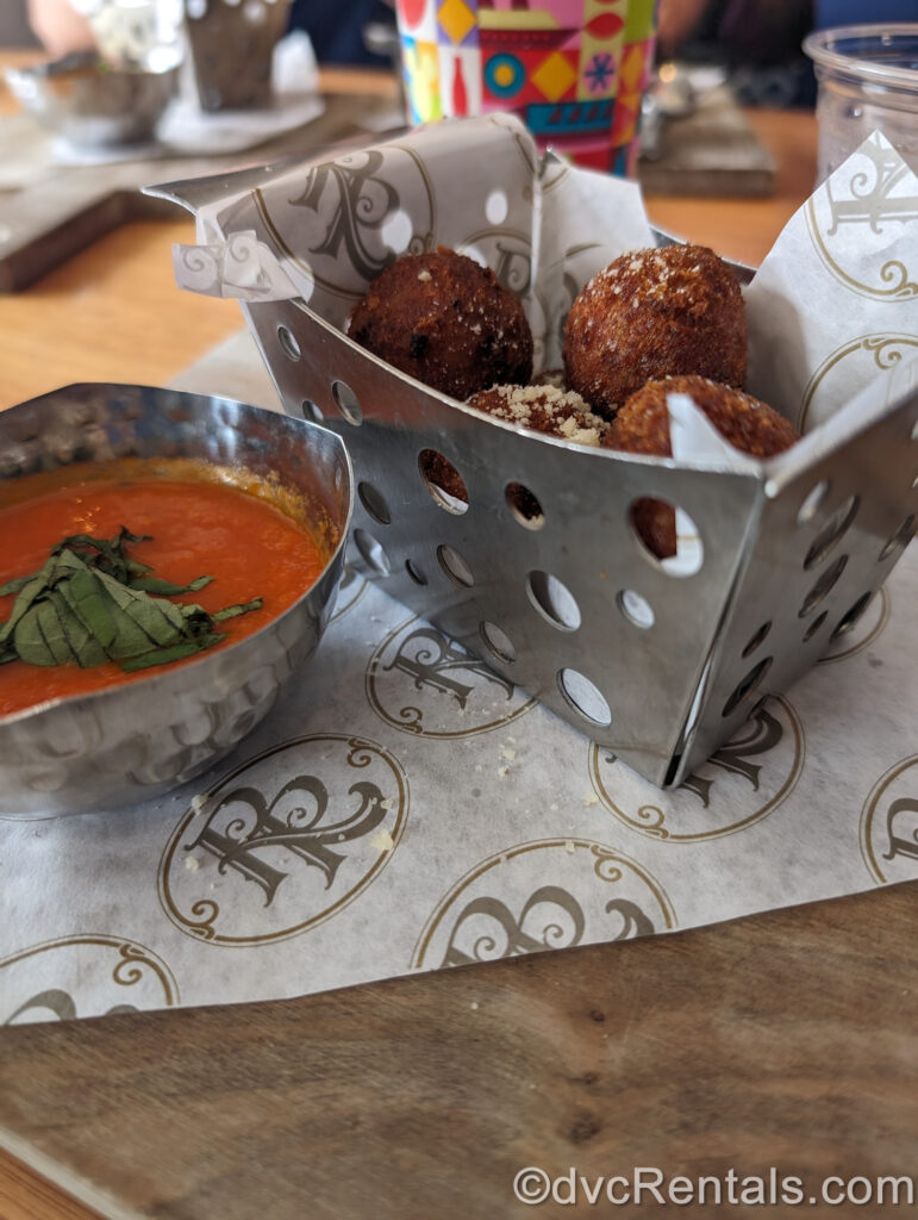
[request] How wide is the fried rice ball near (655, 440) from the gripper's point of view? Reply in plain English.
[reply] 0.036 m or so.
[request] Which of the wooden board near (710, 154) or the fried rice ball near (655, 440) is the shorter distance from the camera? Reply in plain English.
[reply] The fried rice ball is in front.
[request] What's your best estimate of how long the circular hole in basket near (831, 531) is? Reply in plain English.
[reply] It measures roughly 0.018 m.
[request] Give the depth of the circular hole in basket near (831, 531) relative to the camera. Reply in plain English.
[reply] Its depth is about 0.269 m.
